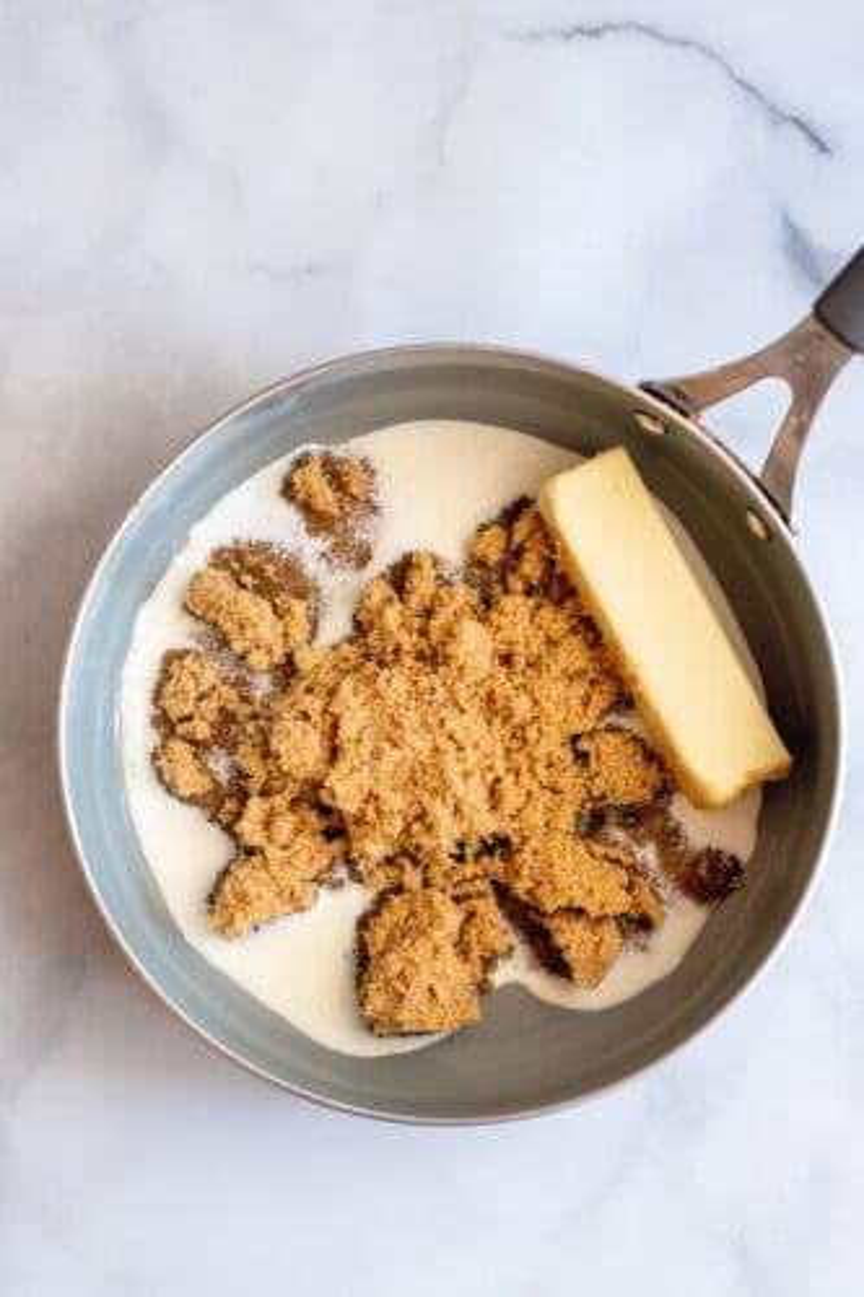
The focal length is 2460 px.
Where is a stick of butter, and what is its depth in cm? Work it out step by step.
Position in the image: (662, 631)
Edge pixels: (577, 465), (745, 789)
Span in pixels = √((745 - 577)² + (789 - 465)²) = 365 px
Real span ≈ 11.9 cm
Depth = focal length × real span / span in pixels = 2460 × 11.9 / 365 = 80.2 cm
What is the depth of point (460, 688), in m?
0.794
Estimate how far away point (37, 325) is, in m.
0.832
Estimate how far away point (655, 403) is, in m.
0.776
